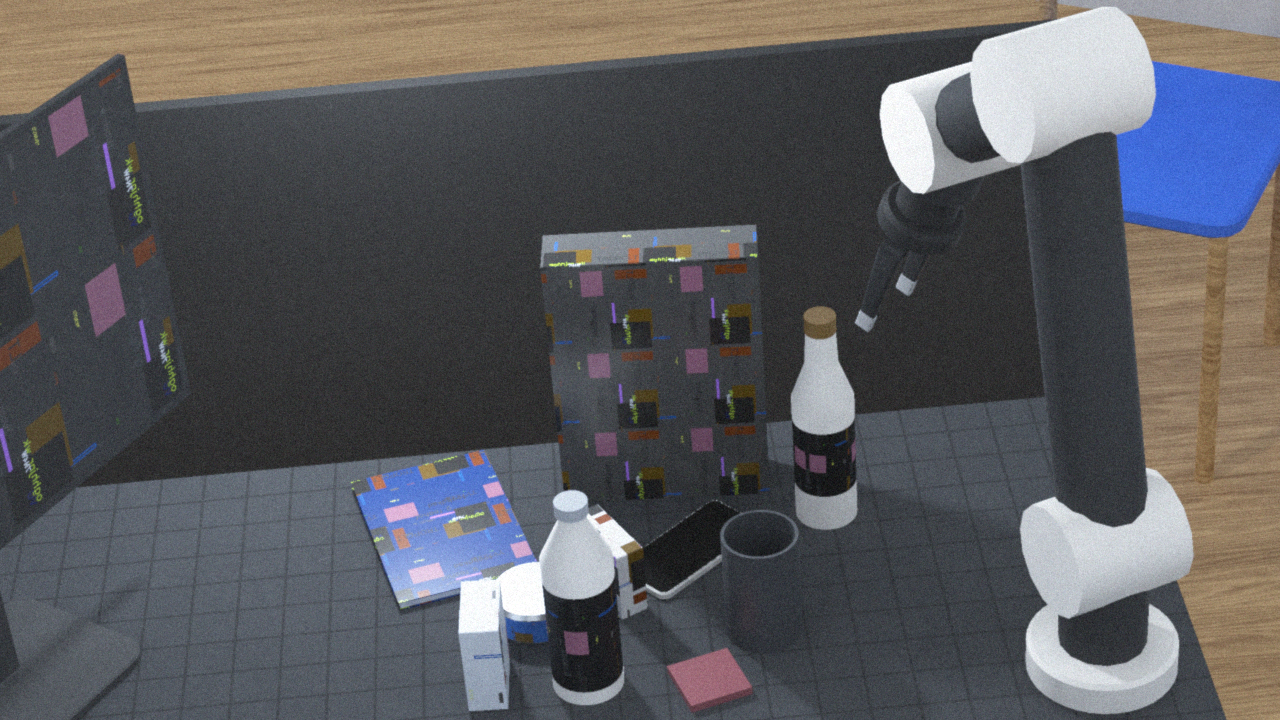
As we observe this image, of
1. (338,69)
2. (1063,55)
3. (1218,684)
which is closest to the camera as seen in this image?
(1063,55)

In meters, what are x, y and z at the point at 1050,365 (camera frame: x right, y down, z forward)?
(0.346, 0.005, 2.329)

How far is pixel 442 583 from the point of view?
2.643 metres

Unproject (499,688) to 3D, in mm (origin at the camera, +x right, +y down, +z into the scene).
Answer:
(-126, 296, 2489)

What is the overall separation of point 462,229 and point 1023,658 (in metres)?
0.859

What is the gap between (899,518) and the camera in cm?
269.3

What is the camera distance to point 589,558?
241.8 cm

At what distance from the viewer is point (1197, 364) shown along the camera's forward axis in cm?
434.8

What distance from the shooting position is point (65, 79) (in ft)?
17.620

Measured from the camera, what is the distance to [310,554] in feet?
8.884

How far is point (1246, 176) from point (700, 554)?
1.571m

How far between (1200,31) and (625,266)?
2.900m

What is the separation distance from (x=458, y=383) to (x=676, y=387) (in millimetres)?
543

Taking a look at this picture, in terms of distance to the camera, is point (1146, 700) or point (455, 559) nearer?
point (1146, 700)

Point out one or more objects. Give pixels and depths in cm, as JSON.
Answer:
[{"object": "bottle", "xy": [581, 606], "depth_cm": 243.5}]

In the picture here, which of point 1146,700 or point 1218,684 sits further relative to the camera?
point 1218,684

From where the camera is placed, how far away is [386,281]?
3067 mm

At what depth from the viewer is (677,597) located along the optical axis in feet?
8.586
